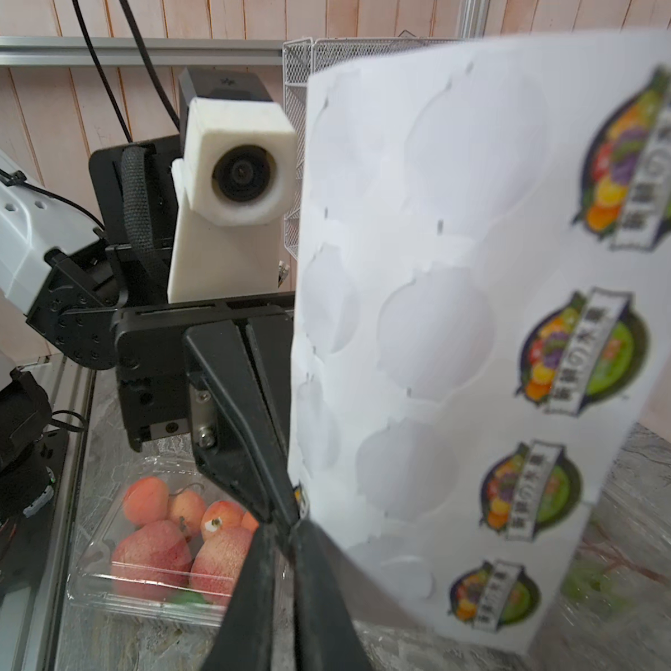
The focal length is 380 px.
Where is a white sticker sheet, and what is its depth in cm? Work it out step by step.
Position in the image: (469, 291)
Endpoints: (532, 639), (566, 34)
Span in the image = sqrt((566 - 532)^2 + (639 - 34)^2) = 606 px
Actual span ≈ 9.8 cm
Depth = focal length * actual span / span in the image = 380 * 9.8 / 606 = 6.1 cm
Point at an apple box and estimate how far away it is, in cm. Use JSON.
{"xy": [167, 546], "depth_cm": 32.0}
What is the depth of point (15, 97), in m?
0.530
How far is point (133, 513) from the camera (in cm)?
34.4
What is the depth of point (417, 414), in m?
0.067
